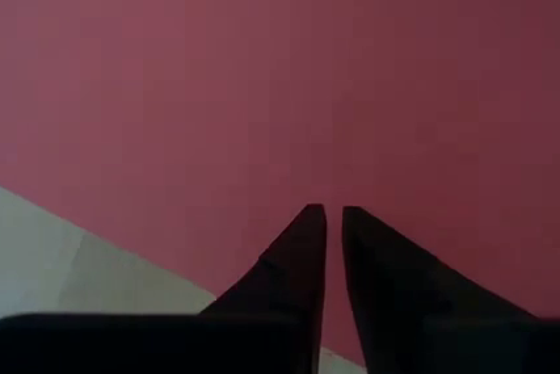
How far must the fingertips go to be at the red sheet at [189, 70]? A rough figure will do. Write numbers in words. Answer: seven centimetres
